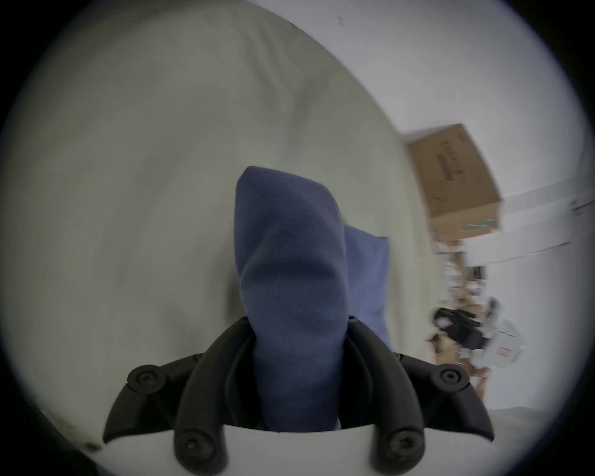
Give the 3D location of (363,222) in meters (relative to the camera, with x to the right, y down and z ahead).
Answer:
(0.101, -0.024, 0.259)

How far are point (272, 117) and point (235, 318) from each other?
8.27 inches

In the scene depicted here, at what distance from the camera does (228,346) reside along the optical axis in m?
0.062

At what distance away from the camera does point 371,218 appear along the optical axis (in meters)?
0.282

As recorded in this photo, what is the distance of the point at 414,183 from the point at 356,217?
682mm

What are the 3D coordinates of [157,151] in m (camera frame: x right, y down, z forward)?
(-0.106, -0.066, 0.094)

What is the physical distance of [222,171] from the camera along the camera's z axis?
0.419ft

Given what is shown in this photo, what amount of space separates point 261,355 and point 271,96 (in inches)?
10.43

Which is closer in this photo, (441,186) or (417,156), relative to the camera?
(441,186)

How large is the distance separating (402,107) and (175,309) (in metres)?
1.260

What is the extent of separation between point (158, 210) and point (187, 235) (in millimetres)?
27

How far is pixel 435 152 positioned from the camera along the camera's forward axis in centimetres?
84.5

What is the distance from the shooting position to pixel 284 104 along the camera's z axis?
193 mm

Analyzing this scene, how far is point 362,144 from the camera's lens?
1.060 feet

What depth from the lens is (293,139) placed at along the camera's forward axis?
0.188 meters

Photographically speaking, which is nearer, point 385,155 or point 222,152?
point 222,152

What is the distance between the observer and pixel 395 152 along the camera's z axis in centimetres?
56.3

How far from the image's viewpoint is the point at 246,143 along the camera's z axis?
146 millimetres

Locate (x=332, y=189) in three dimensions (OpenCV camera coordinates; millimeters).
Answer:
(45, -64, 217)

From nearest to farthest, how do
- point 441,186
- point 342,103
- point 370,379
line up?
point 370,379
point 342,103
point 441,186

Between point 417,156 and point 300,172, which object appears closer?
point 300,172

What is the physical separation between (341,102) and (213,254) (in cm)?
42.4

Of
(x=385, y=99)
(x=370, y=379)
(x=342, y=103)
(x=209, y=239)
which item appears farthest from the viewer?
(x=385, y=99)
